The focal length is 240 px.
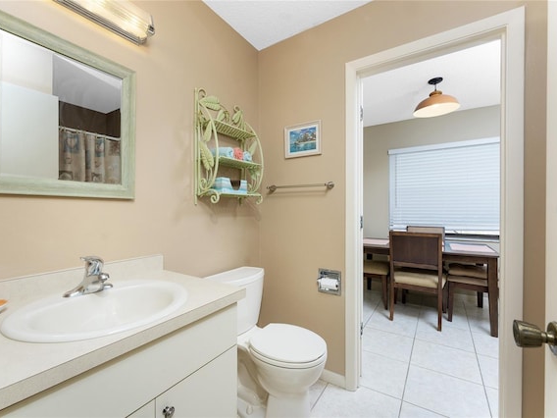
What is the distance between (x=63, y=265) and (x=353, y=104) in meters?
1.70

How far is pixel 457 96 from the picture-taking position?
288cm

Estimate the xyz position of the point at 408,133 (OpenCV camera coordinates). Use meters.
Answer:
(1.92, -1.11, 3.60)

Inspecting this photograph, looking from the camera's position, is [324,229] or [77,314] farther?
[324,229]

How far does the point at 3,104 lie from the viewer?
816 millimetres

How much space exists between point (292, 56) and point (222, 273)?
5.36ft

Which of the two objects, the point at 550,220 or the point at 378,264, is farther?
the point at 378,264

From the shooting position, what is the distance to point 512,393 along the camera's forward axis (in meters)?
1.14

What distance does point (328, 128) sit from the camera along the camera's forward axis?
165 cm

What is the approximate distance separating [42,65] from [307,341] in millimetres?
1672

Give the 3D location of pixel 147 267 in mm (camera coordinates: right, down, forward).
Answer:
(-654, 291, 1205)

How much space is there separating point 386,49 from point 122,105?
1.49 m

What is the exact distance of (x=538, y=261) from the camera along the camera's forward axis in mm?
1087

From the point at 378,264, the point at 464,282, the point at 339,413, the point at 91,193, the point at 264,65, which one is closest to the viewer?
the point at 91,193

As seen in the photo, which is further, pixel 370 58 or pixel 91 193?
pixel 370 58

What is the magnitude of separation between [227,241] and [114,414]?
112 cm

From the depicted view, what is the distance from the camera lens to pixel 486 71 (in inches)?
91.7

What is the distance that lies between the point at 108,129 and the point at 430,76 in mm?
2784

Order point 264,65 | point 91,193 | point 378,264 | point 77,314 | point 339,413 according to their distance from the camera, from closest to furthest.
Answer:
point 77,314
point 91,193
point 339,413
point 264,65
point 378,264

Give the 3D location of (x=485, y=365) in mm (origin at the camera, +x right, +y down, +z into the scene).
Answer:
(1553, 1173, 1824)

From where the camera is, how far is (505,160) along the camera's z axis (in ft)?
3.82

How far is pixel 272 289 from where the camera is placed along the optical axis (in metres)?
1.90

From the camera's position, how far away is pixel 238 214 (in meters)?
1.79
